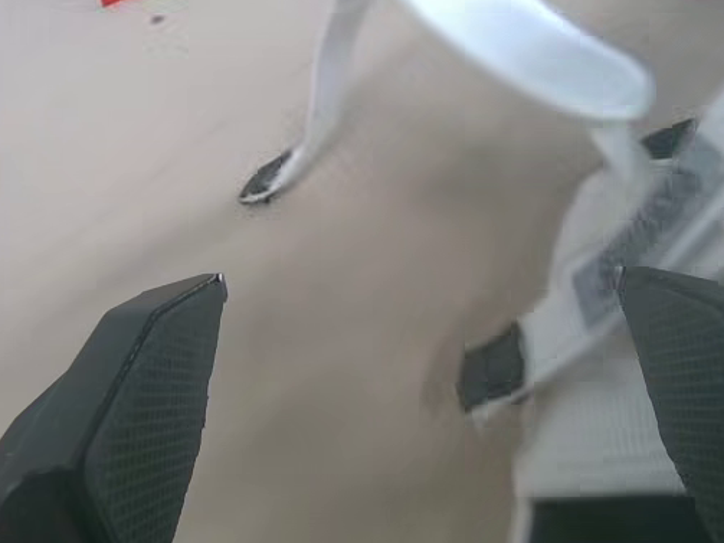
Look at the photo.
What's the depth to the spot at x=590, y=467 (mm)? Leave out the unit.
103
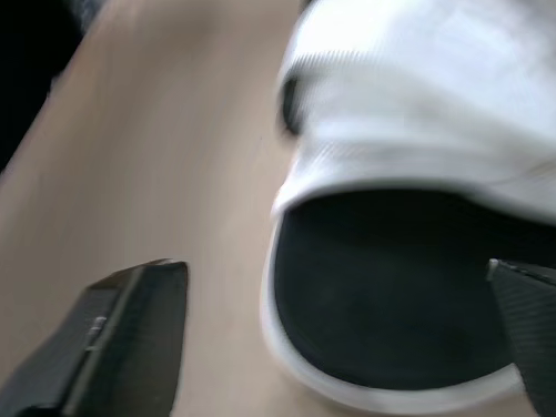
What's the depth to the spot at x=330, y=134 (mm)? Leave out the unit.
115
